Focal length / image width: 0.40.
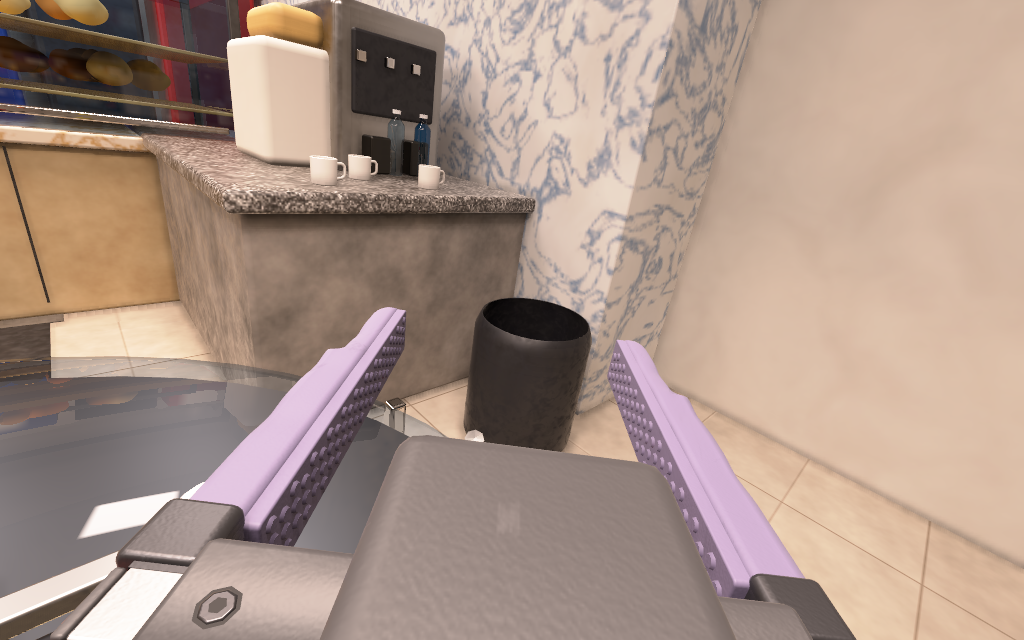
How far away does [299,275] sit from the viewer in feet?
4.844

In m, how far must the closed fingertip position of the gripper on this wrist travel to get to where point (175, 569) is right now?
0.120

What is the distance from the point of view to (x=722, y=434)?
214.7cm

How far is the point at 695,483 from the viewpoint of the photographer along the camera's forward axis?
9.6cm

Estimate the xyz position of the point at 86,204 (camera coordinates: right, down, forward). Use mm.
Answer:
(-2170, -589, 2197)

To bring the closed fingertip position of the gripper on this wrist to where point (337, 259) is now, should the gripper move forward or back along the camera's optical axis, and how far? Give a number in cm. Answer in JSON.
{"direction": "forward", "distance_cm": 138.0}

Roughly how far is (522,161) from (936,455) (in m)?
2.138

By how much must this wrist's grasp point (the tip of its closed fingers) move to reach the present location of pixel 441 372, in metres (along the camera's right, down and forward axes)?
(-0.347, 0.250, 1.962)

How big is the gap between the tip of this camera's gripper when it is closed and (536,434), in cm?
157.3

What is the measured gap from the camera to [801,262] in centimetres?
194.5

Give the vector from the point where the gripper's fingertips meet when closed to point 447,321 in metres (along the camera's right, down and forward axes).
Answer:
(-0.303, -0.002, 1.862)

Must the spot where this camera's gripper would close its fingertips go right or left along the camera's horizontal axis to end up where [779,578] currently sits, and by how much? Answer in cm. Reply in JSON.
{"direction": "right", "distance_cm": 4.7}

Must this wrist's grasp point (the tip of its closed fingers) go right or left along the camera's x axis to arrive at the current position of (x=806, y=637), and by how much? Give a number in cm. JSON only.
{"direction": "right", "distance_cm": 3.9}

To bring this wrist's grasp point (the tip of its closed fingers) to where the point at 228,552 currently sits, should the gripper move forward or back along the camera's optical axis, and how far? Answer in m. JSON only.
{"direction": "back", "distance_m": 0.113}

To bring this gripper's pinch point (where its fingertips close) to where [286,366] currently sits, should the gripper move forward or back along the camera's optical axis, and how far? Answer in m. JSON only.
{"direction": "forward", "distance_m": 1.398}

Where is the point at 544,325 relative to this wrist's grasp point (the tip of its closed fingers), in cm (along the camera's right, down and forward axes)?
(15.1, 1.6, 182.7)

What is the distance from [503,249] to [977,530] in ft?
7.328

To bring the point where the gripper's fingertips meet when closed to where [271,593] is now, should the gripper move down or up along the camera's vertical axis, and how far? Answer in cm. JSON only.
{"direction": "down", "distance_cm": 2.3}

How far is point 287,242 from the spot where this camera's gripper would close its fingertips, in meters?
1.466

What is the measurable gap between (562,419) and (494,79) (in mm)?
1657
